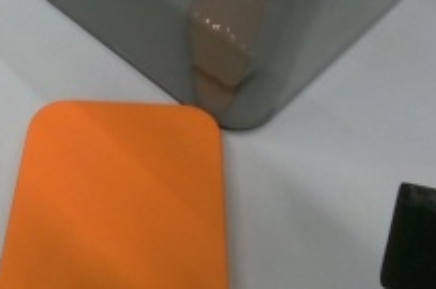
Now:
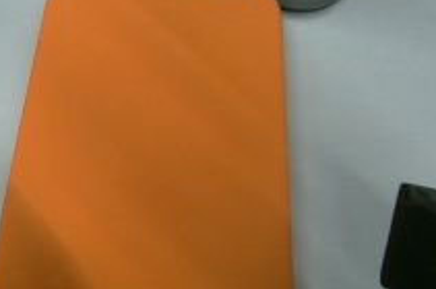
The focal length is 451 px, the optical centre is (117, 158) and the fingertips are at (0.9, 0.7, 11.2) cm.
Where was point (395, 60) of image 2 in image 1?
[318, 169]
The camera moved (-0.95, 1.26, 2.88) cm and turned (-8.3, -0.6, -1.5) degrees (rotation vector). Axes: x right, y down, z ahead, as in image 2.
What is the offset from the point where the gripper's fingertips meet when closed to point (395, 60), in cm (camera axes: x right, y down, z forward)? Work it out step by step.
Same point in image 1: (318, 169)
Lens distortion: small
Corrected for the turn = (318, 169) rotated by (8.3, 0.6, 1.5) degrees = (325, 109)
Disparity in x = 325 - 395 = -70 px
Pixels from centre = 325 - 117 = 208 px
Depth = (focal length · move right - pixels from centre · move ahead) / disparity = (451 · (-0.95) - 208 · 2.88) / (-70) = (-428.45 - 599.04) / (-70) = -1027.49 / (-70) = 14.7 cm
Right of the camera = (x - centre x) · depth / focal length = (395 - 117) · 14.7 / 451 = 9.1 cm
Down from the camera = (y - centre y) · depth / focal length = (60 - 158) · 14.7 / 451 = -3.2 cm
Offset = (right, down, depth) - fingertips = (9.1, -3.2, 14.7) - (0.9, 0.7, 11.2) = (8.2, -3.9, 3.5) cm
Would closing now pinch that exact spot? no
